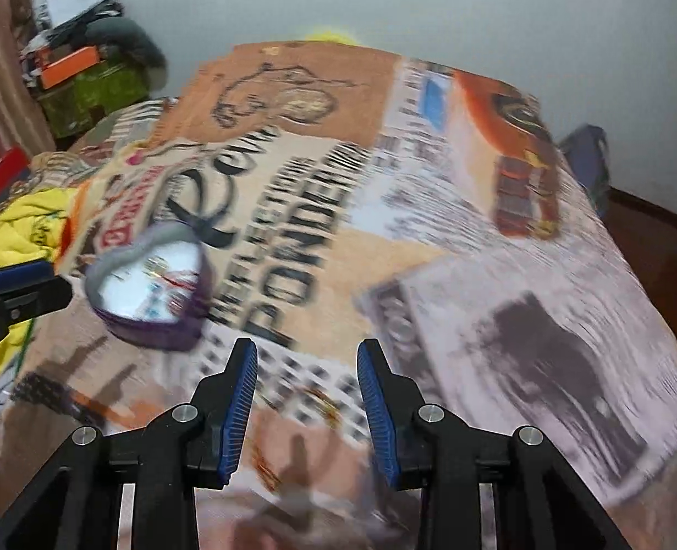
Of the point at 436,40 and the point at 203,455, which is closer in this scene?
the point at 203,455

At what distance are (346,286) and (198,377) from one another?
0.402 ft

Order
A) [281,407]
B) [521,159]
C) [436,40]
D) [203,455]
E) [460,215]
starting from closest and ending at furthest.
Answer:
[203,455] → [281,407] → [460,215] → [521,159] → [436,40]

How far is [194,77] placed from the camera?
581 mm

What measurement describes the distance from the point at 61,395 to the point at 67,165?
2.847ft

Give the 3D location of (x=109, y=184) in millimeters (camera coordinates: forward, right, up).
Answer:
(414, -342, 136)

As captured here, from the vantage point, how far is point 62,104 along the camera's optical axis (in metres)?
1.060

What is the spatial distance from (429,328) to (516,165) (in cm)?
38.8

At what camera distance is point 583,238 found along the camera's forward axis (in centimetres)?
34.8

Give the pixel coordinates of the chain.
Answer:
[313, 397]

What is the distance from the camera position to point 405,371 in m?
0.221

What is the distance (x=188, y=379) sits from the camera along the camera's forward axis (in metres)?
0.203

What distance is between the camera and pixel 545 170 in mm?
470

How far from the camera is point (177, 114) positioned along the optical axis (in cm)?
52.7

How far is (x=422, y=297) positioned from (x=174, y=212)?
23.2cm

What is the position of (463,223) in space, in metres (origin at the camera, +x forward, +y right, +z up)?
(0.314, 0.123, 0.049)

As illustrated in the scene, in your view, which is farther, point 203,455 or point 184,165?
point 184,165

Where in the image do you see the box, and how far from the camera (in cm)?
(154, 292), 21.7 cm

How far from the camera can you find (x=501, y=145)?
505 mm
